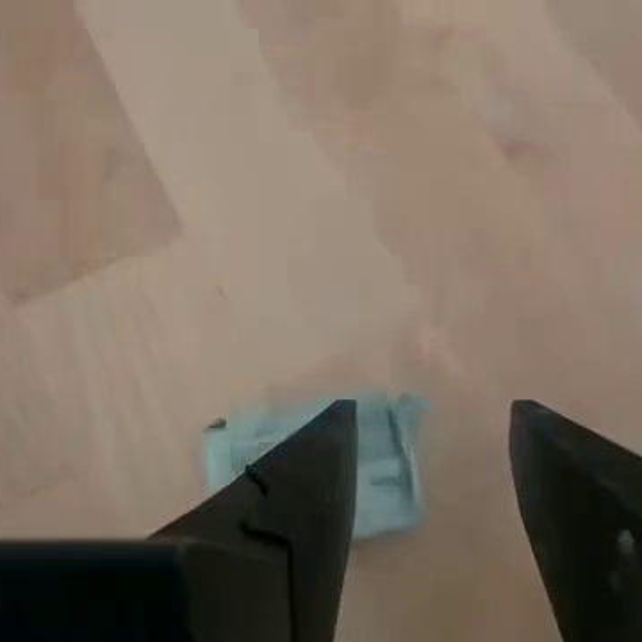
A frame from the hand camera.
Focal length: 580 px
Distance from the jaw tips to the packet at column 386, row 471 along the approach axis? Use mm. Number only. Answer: 26
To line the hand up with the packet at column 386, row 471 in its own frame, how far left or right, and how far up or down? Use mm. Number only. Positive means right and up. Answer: (-8, -30)
